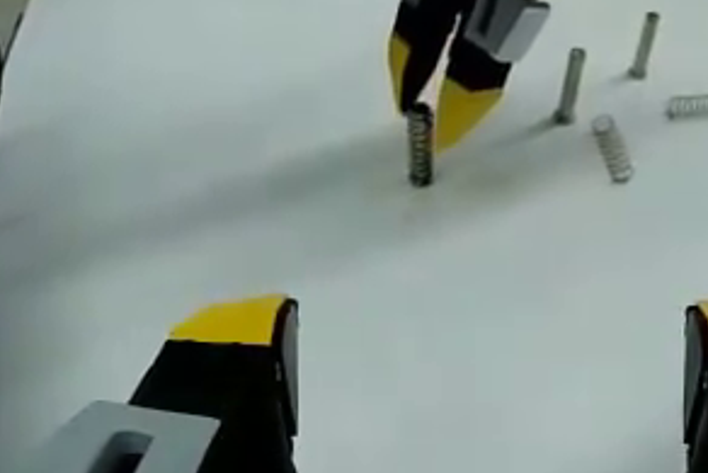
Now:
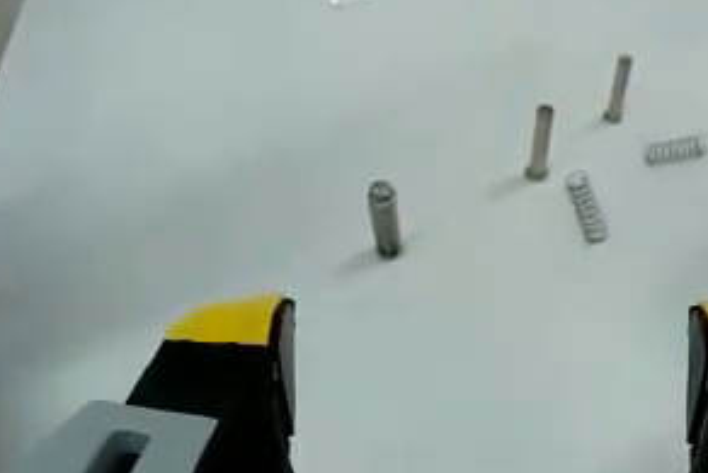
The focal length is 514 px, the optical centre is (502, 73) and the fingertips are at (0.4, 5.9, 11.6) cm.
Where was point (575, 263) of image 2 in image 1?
[599, 206]
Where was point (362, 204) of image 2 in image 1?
[398, 130]
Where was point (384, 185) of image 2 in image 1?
[422, 109]
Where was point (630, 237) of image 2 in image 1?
[651, 187]
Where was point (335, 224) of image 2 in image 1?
[365, 157]
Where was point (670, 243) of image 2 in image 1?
[689, 196]
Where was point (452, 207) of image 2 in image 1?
[484, 141]
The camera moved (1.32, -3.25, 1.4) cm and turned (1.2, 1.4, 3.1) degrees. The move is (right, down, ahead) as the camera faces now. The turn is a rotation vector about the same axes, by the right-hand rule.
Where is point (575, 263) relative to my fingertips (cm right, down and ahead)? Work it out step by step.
Same point in image 1: (599, 206)
Lens distortion: too large to triangulate
Estimated depth ≈ 29.5 cm
Right of the camera ≈ 4.5 cm
Down from the camera ≈ 11.5 cm
Offset = (right, down, depth) − fingertips = (4.5, 11.5, 29.5) − (0.4, 5.9, 11.6) = (4.1, 5.6, 17.9) cm
Between the fingers? no
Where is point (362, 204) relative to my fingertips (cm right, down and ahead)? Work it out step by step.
Same point in image 1: (398, 130)
Lens distortion: too large to triangulate
Estimated depth ≈ 32.4 cm
Right of the camera ≈ -9.2 cm
Down from the camera ≈ 8.7 cm
Offset = (right, down, depth) − fingertips = (-9.2, 8.7, 32.4) − (0.4, 5.9, 11.6) = (-9.6, 2.8, 20.8) cm
Between the fingers? no
